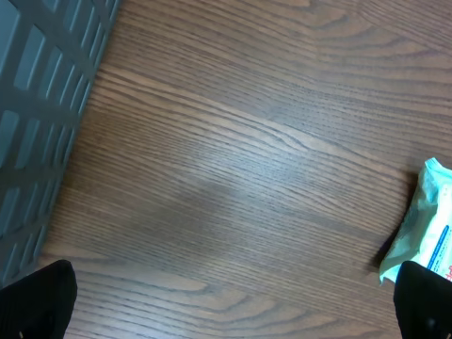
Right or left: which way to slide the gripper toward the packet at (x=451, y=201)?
The packet at (x=451, y=201)? right.
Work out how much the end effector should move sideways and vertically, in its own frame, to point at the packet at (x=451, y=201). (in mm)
It's 200 mm right and 74 mm down.
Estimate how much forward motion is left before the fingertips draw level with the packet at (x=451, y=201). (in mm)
It's 163 mm.
